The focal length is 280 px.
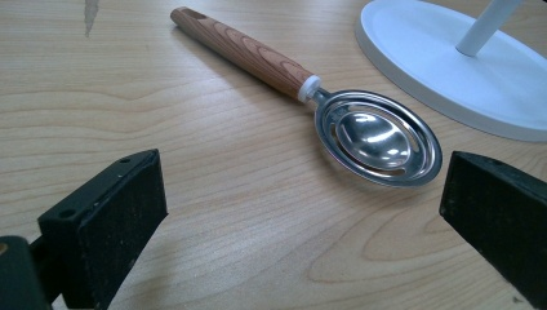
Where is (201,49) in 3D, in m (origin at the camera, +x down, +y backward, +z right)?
(-0.073, -0.194, -0.050)

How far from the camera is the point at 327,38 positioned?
0.797 ft

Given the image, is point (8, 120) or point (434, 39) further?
point (434, 39)

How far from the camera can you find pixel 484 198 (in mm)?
73

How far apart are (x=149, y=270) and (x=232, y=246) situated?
3.2 centimetres

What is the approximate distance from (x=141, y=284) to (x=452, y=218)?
4.16 inches

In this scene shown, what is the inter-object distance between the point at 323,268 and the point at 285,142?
6.8 cm

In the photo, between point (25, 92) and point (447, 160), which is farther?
point (447, 160)

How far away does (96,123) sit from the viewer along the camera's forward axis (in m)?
0.137

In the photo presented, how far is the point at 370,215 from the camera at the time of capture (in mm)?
135

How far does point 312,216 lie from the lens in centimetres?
12.9

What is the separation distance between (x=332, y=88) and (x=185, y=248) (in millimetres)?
142

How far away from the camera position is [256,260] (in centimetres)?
11.1

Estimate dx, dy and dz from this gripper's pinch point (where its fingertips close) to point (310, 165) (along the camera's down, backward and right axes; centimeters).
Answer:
(0.4, -3.6, 0.9)

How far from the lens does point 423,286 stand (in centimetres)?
11.8

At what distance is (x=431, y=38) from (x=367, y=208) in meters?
0.215

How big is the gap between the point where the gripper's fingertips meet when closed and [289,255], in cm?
3.9

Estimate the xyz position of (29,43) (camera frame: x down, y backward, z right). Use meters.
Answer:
(-0.066, -0.164, -0.144)

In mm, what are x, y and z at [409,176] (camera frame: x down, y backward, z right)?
(11, -142, 69)

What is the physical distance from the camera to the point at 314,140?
16.0cm

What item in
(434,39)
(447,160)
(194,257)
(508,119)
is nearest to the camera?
(194,257)

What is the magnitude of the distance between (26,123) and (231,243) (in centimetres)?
11.2

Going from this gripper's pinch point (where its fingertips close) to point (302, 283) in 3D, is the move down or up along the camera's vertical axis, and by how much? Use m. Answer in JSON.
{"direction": "down", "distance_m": 0.048}

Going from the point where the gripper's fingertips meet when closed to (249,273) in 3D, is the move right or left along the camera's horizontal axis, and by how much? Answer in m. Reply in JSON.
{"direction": "left", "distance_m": 0.019}

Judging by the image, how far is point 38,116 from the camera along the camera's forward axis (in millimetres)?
133

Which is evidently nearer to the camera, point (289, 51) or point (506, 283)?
point (506, 283)

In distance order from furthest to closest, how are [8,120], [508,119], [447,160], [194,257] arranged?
[508,119], [447,160], [8,120], [194,257]
